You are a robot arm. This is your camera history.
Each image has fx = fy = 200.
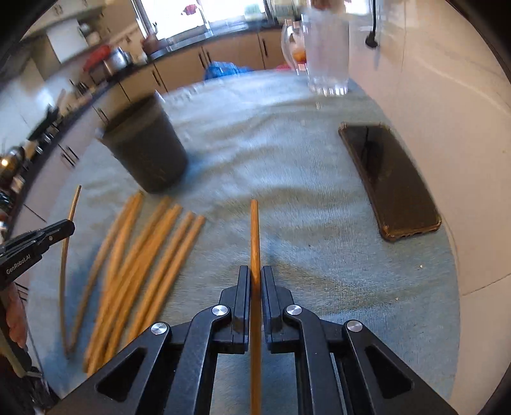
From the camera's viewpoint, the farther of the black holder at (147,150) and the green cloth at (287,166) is the green cloth.
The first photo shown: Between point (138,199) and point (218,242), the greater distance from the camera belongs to point (138,199).
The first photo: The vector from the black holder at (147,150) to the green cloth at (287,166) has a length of 14.9 cm.
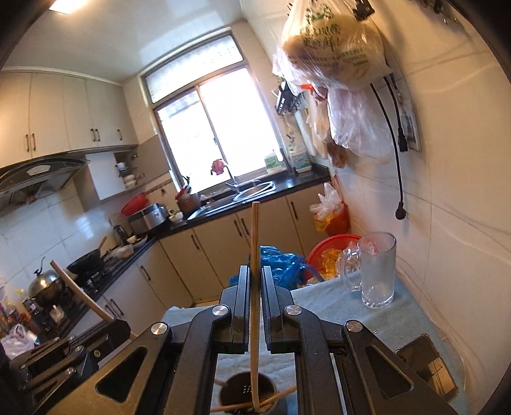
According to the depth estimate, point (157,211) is 157.3 cm from the camera.
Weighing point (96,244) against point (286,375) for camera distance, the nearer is point (286,375).
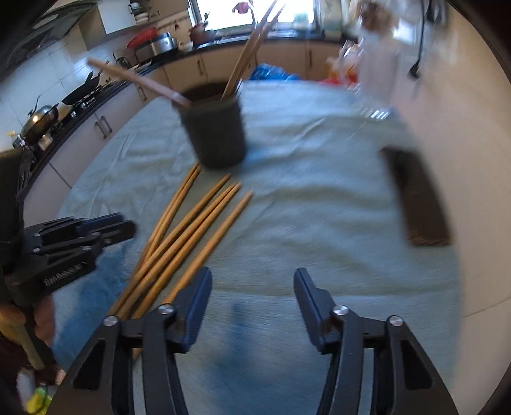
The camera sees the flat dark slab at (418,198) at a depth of 17.8 cm.
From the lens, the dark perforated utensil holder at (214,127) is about 19.9 cm away.
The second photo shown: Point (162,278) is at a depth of 142.1 cm.
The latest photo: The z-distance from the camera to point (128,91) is 89.3 cm.
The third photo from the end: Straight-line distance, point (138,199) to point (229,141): 14.1 cm.
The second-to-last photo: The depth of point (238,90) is 165.2 cm.
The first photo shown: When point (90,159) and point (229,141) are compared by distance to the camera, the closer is point (229,141).
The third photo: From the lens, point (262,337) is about 14.2 cm away.
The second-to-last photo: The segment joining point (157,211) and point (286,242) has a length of 111.2 cm.
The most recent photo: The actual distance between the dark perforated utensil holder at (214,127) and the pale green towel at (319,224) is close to 15.4 cm.
